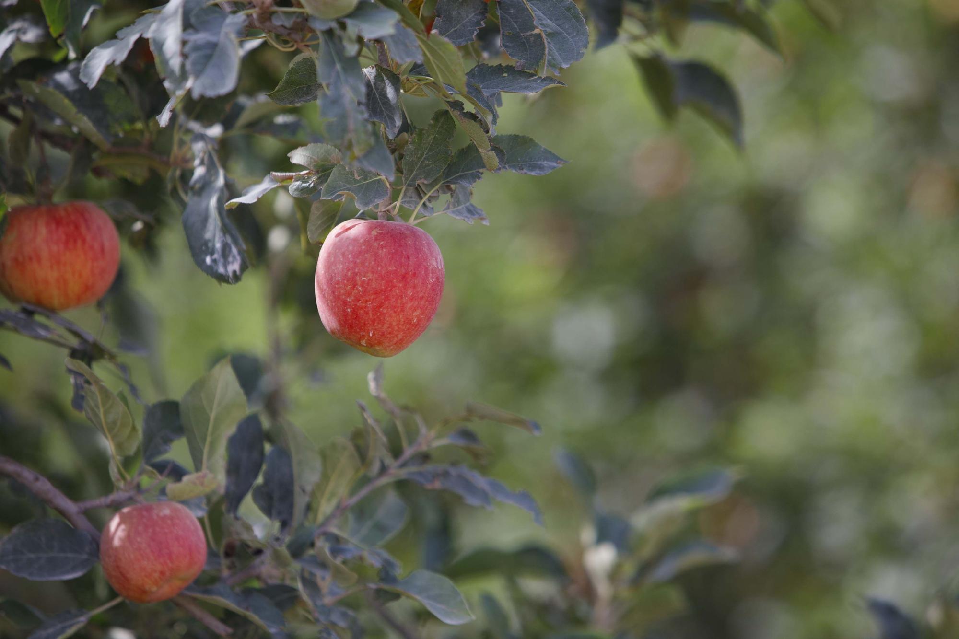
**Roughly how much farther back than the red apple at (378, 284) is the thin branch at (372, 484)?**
~0.191 m

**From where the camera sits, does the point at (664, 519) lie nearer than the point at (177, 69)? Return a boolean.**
false

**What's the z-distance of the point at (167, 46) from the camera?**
~0.597 m

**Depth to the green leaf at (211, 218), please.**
~0.746 m

